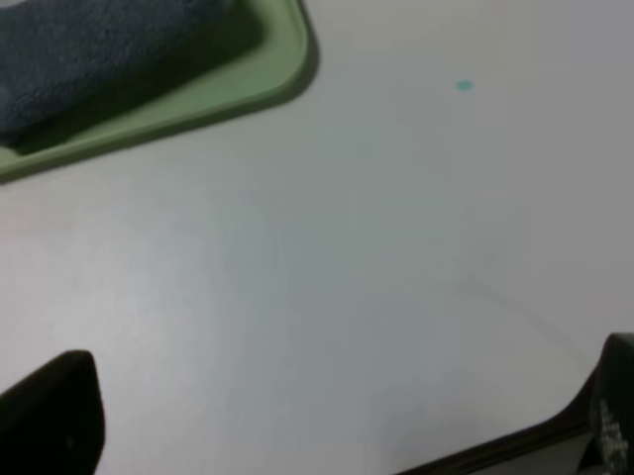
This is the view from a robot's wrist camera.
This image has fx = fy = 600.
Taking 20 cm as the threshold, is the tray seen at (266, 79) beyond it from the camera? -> yes
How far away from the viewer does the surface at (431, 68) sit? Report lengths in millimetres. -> Approximately 359 mm.
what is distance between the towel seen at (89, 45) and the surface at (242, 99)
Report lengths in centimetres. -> Looks like 8.4 cm.
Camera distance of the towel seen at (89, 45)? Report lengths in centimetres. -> It's about 32.0 cm away.
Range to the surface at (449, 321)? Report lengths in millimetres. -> 322 mm from the camera.
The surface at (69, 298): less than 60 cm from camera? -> yes
